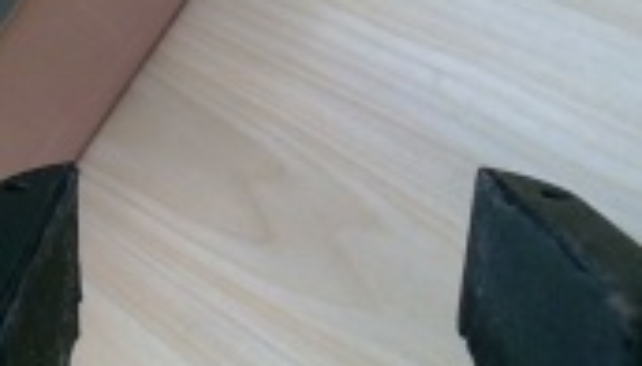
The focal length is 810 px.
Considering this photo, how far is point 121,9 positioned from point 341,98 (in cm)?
8.4

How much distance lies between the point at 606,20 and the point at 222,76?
127 mm

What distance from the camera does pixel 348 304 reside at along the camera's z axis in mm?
251

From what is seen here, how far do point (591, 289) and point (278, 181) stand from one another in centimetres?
19.8

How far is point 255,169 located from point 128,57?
6.9 cm

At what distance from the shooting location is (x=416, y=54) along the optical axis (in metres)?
0.271

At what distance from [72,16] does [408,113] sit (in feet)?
0.379

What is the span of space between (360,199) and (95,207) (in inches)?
4.06

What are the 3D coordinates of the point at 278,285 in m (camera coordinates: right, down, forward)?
(-0.014, 0.033, 0.262)

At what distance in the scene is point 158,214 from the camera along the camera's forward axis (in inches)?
11.28

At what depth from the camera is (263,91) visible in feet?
0.944

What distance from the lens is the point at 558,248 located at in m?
0.086

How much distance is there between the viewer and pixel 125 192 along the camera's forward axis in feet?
0.965

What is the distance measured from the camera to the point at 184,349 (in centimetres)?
26.5

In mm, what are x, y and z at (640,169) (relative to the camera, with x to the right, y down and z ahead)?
(85, -4, 236)

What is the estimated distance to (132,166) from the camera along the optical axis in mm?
298

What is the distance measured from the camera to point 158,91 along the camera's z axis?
0.305 meters

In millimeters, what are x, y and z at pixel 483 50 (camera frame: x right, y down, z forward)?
(49, -42, 263)
